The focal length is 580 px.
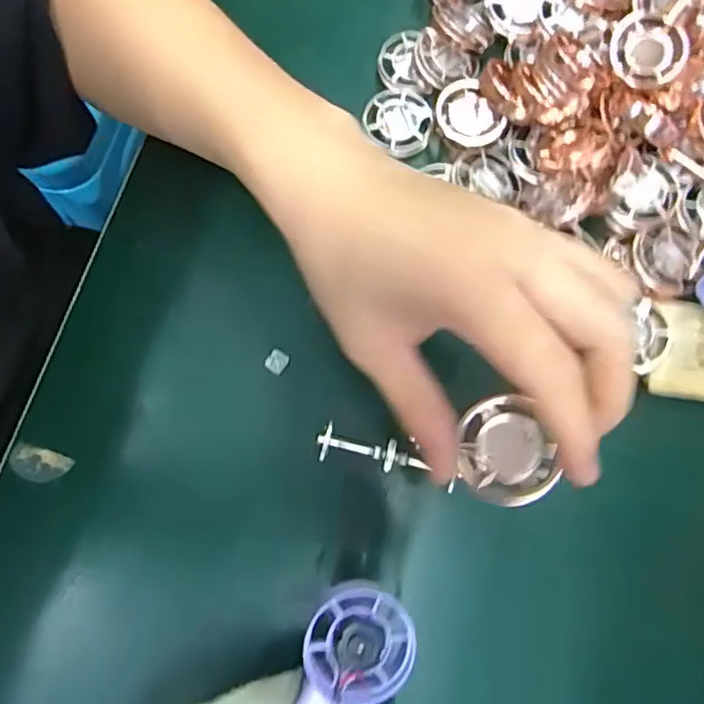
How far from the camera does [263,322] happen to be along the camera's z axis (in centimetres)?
34.4

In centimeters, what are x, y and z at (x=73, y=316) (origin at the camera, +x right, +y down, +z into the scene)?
(-15.4, -2.0, 32.0)

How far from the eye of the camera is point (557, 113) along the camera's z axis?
31.0cm

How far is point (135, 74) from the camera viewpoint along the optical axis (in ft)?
0.90

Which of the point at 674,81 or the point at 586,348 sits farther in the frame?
the point at 674,81

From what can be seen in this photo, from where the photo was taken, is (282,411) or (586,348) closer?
(586,348)

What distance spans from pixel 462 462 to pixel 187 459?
0.18 m

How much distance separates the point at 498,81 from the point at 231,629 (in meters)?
0.32

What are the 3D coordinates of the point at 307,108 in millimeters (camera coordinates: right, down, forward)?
(-19, -102, 243)

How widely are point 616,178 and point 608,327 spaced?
148mm

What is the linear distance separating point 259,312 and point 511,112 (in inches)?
7.02

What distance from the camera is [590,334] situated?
7.42 inches

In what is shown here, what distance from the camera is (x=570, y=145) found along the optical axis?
31.6 centimetres

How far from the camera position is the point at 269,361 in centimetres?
29.7

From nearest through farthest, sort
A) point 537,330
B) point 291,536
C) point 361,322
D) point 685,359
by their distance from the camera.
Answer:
1. point 537,330
2. point 361,322
3. point 685,359
4. point 291,536

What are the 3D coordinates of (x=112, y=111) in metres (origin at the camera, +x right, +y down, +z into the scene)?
(-0.131, -0.132, 0.318)

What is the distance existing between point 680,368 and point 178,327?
0.27 metres

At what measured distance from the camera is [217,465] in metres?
0.34

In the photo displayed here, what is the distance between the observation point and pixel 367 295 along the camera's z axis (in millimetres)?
197

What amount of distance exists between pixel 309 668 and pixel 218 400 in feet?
0.57

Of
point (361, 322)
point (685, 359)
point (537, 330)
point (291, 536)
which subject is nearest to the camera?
point (537, 330)

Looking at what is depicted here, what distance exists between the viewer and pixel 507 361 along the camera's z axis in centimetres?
18.0

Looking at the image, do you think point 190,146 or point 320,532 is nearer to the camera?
point 190,146
